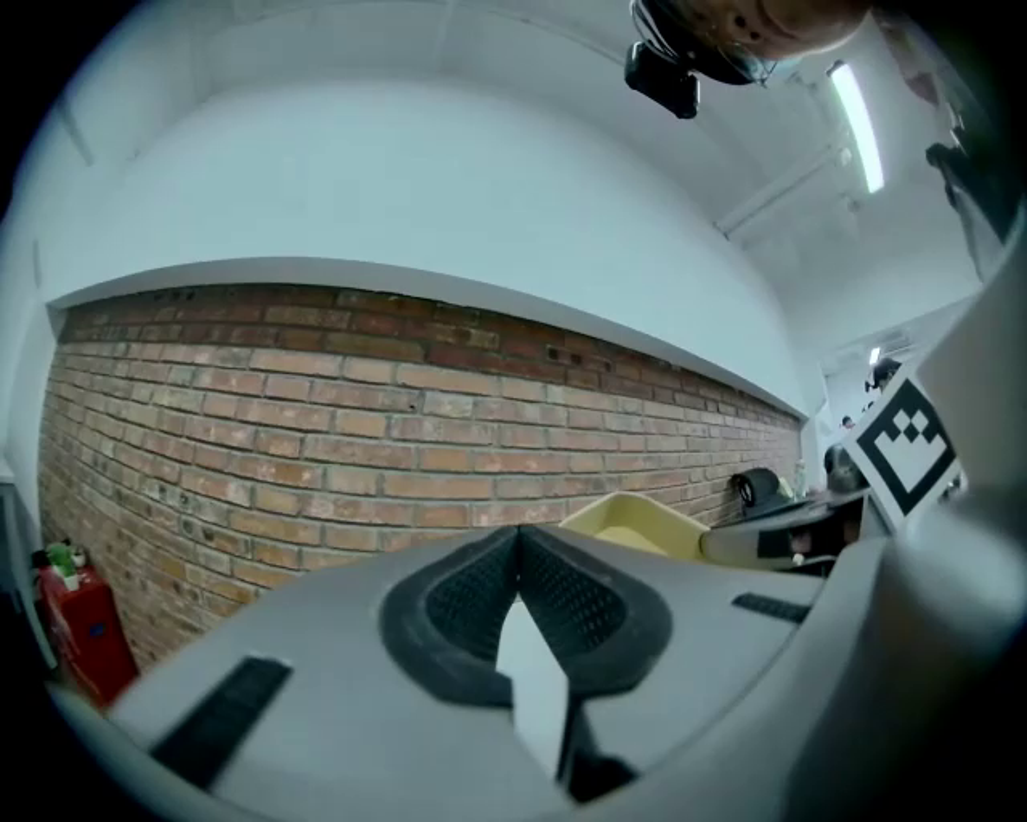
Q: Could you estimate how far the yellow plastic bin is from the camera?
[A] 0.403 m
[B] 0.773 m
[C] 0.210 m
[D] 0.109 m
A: C
